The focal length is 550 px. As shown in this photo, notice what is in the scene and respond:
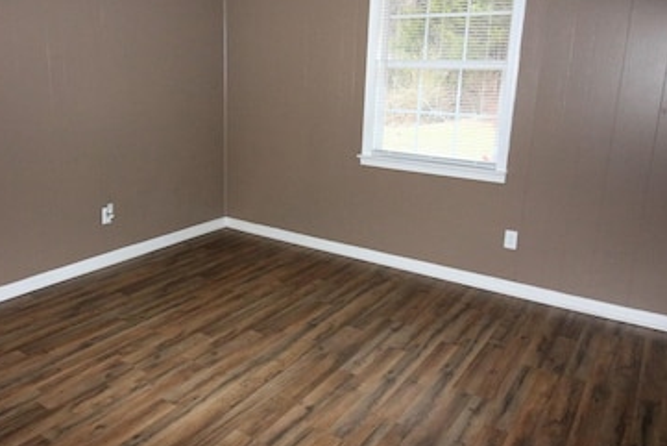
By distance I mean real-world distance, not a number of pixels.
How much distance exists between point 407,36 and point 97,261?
9.18 feet

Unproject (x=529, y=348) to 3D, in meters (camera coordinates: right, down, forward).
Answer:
(1.07, 0.69, 3.26)

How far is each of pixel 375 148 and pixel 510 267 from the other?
1287 millimetres

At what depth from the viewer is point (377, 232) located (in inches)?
174

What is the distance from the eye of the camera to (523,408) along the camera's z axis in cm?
269

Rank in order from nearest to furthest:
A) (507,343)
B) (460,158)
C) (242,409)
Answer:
1. (242,409)
2. (507,343)
3. (460,158)

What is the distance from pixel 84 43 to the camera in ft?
11.6

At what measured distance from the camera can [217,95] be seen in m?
4.78

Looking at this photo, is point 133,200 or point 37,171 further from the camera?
point 133,200

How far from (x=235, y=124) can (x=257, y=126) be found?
247 mm

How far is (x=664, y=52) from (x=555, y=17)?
61 centimetres

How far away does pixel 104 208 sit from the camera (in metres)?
3.93

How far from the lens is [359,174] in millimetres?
4404

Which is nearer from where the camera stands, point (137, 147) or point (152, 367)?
point (152, 367)

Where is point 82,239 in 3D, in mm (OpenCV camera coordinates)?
(-1809, 119, 3807)

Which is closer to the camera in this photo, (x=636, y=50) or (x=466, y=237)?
(x=636, y=50)

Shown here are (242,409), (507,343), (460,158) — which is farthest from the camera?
(460,158)

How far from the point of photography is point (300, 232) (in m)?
4.79

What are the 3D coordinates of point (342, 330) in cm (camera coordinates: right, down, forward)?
(4, 63, 333)

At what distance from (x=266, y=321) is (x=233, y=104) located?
2.27m

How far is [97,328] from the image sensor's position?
311cm

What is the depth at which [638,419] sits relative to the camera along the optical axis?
2683 mm

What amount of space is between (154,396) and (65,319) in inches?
41.1
